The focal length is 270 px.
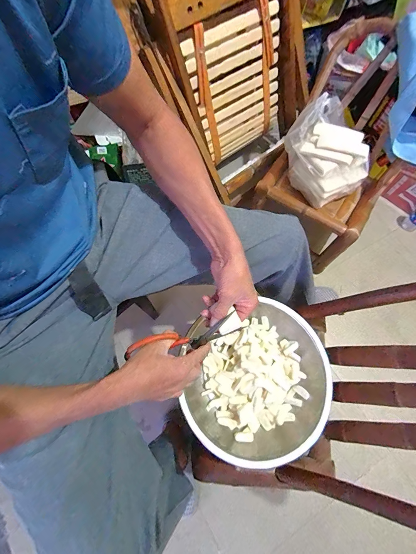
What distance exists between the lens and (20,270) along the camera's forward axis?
312 mm

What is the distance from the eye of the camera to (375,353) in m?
0.568

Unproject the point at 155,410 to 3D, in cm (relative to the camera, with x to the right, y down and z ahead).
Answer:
(-17.0, 42.9, 88.8)

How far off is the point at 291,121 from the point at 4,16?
1104 mm

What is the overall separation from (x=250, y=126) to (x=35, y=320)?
1.057m

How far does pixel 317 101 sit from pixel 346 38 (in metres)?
0.161

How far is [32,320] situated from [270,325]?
20.24 inches

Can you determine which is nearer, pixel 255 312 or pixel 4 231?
pixel 4 231

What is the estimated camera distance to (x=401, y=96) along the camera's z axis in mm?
731

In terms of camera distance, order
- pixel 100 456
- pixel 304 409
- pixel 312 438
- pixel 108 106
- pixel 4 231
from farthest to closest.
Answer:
pixel 304 409, pixel 312 438, pixel 100 456, pixel 108 106, pixel 4 231

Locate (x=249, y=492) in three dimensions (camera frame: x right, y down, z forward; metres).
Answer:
(0.133, 0.683, 0.876)

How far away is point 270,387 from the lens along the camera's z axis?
24.01 inches

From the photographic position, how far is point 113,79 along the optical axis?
1.023 feet

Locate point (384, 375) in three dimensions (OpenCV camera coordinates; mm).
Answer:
(349, 194, 541)

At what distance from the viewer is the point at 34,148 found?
0.879ft

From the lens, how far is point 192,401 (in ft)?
1.923

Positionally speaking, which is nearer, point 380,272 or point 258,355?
point 258,355

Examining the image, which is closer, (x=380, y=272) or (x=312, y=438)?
(x=312, y=438)

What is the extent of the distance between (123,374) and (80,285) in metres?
0.142

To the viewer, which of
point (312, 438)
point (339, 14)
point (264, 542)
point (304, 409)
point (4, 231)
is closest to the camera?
point (4, 231)

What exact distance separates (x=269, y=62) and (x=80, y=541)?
1.262m

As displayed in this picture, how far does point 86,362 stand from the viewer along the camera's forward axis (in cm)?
44.2

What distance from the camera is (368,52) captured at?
33.96 inches
